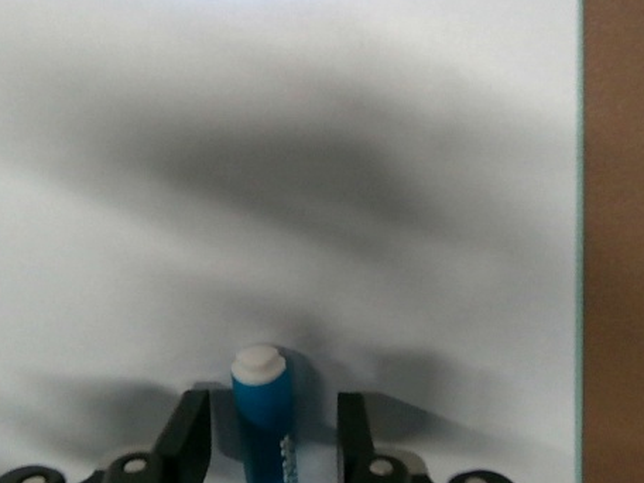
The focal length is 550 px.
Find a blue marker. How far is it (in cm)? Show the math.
Pixel: (267, 452)
Opposite edges: (242, 457), (294, 452)
Size in the image = √((294 − 242)² + (457 − 452)²) = 52 px
True size ≈ 1.5 cm
Distance from the camera = focal length × true size / size in the image = 550 × 1.5 / 52 = 15.9 cm
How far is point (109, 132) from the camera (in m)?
0.14
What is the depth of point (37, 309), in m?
0.16
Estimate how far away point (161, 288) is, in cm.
15.5
